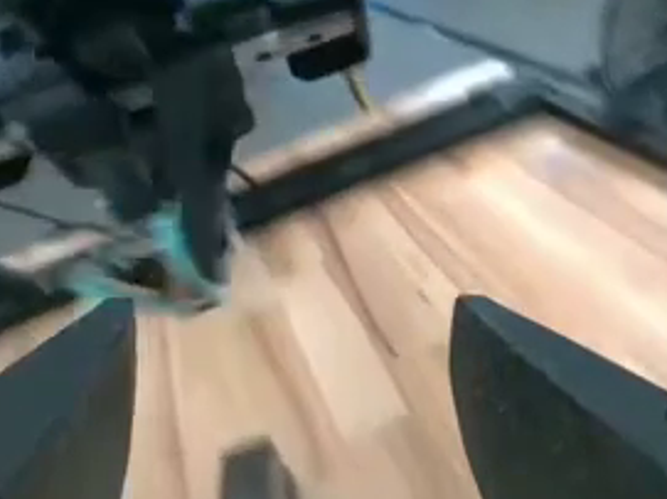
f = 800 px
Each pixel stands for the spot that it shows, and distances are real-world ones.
Query: What's the length of the vector from point (569, 28) to point (323, 237)?
Result: 315.9 cm.
Query: Depth estimate for point (323, 237), please.
Result: 69.0 cm.
Query: how far away is point (222, 178) from the camera in this shot
Result: 29.4 cm.
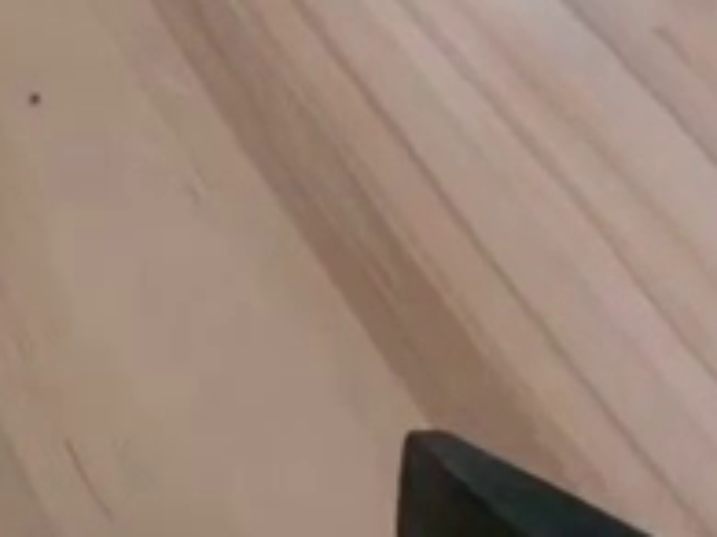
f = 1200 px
Query: What's the length of the vector from point (707, 340) to point (141, 193)?
Result: 17.7 cm.
Query: Depth estimate for point (369, 410), please.
Result: 35.2 cm.
Query: how far away is point (141, 193) from the camera in this shot
Result: 37.4 cm.
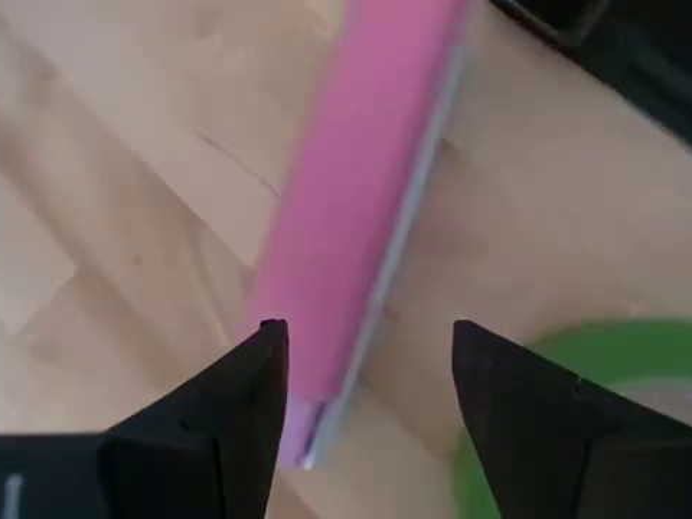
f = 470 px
Query: What's the length of the vector from point (339, 296) to point (594, 348)?
Result: 8.9 cm.
Query: Depth estimate for point (146, 257), please.
Result: 19.5 cm.
Query: how far away is point (443, 488) from the camera in this shot
Result: 16.9 cm.
